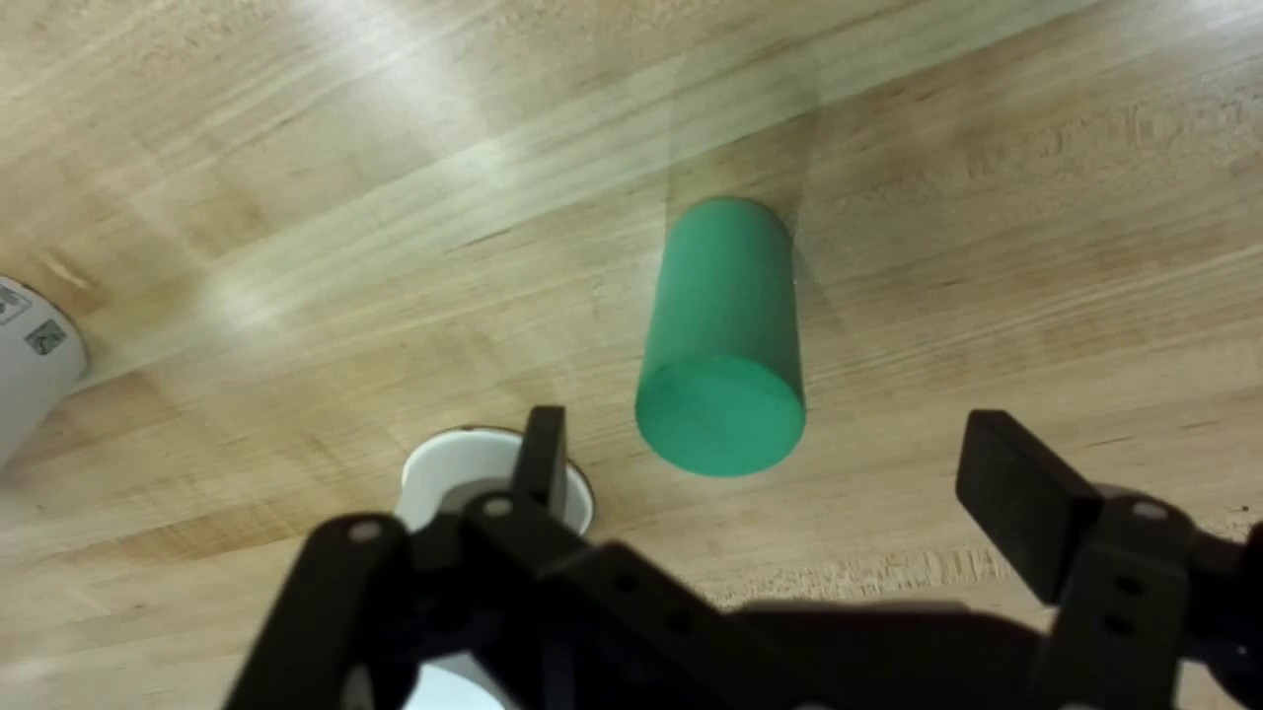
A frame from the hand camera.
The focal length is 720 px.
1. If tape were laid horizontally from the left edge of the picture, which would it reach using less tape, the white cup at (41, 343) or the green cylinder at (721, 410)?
The white cup.
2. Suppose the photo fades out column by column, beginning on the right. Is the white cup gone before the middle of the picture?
No.
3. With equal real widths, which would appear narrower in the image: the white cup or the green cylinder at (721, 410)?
The white cup.
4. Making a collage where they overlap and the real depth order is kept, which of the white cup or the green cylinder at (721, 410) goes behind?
The white cup.
